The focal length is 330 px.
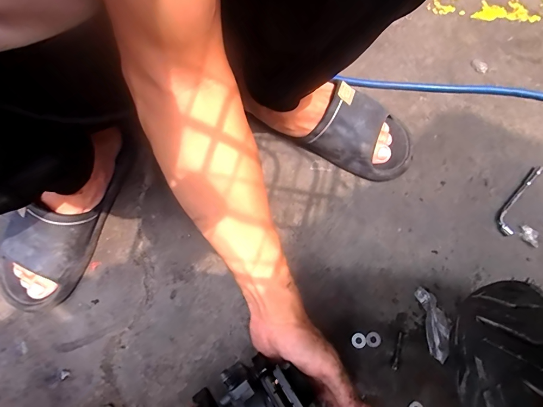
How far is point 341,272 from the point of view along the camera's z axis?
1.473 ft

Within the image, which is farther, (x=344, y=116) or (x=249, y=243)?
(x=344, y=116)

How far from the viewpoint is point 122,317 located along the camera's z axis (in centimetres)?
46.7

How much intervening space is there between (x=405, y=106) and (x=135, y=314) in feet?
1.674

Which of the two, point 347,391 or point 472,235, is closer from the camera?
point 347,391

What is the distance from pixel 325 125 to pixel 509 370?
1.128 feet

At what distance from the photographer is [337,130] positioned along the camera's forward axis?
0.444m

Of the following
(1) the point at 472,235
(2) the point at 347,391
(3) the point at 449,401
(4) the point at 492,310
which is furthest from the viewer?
(1) the point at 472,235

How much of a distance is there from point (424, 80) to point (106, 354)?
0.624 metres

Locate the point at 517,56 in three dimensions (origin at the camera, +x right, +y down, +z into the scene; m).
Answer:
(0.409, -0.245, 0.511)

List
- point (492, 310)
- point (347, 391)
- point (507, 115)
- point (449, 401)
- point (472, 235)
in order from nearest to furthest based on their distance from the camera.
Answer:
point (492, 310), point (347, 391), point (449, 401), point (472, 235), point (507, 115)

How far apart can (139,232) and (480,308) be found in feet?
1.441

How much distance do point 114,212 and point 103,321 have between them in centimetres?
15.3

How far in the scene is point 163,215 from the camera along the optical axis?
0.503 metres

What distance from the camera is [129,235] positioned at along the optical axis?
498 millimetres

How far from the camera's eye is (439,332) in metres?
0.406

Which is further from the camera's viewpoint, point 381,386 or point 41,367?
point 41,367

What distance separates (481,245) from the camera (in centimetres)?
43.5

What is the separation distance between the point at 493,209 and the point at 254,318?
369 millimetres

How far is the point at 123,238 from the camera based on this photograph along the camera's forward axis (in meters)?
0.497

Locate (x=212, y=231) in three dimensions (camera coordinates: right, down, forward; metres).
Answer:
(-0.054, 0.026, 0.314)

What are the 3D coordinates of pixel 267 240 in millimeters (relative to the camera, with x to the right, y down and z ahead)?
(-3, 36, 319)

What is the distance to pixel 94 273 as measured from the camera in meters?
0.484
